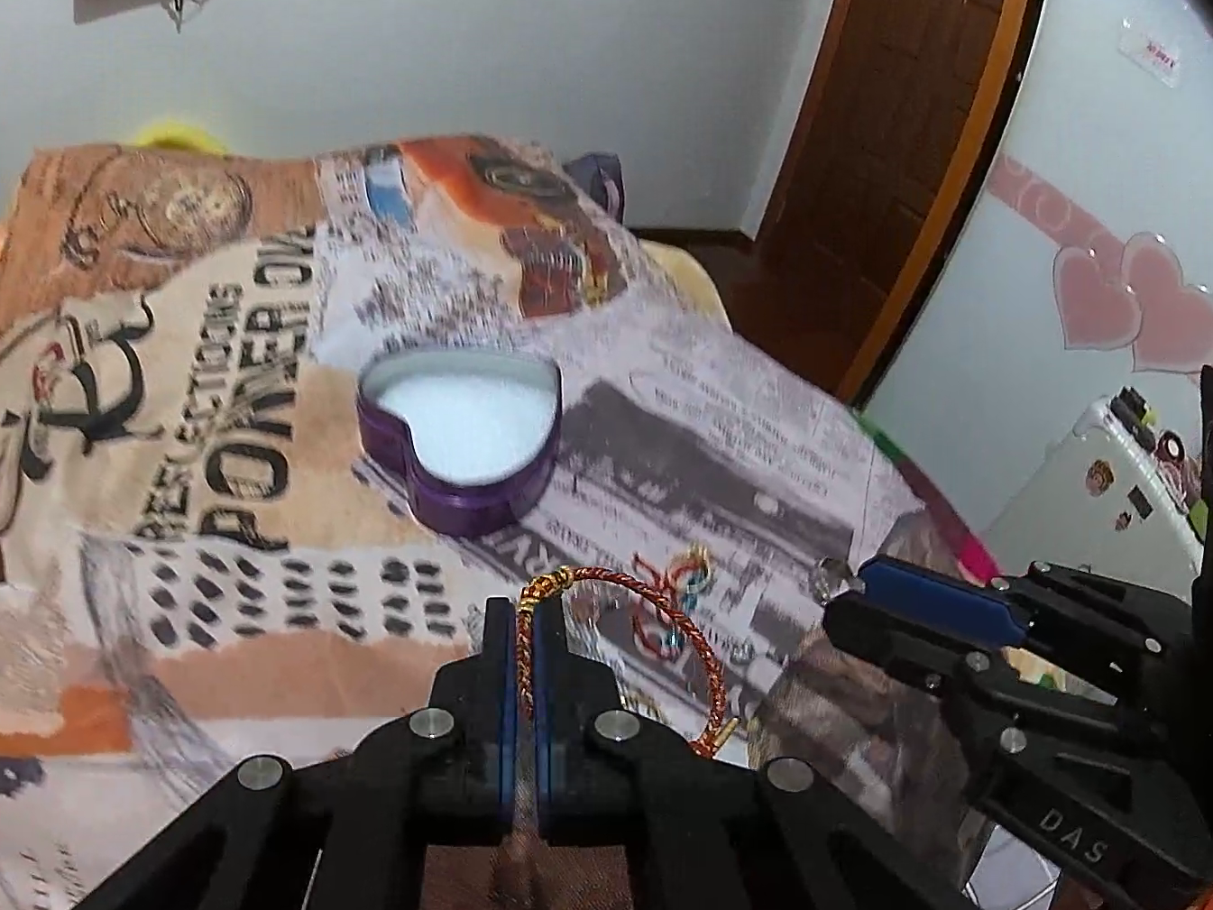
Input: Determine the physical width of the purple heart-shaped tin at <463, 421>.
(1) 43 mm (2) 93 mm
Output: (2) 93 mm
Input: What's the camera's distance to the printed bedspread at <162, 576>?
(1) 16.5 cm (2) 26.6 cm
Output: (1) 16.5 cm
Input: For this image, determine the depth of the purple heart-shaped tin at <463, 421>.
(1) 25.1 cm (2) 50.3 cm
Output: (1) 25.1 cm
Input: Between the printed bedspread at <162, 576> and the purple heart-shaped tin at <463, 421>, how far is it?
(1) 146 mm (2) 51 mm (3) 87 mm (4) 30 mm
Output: (1) 146 mm
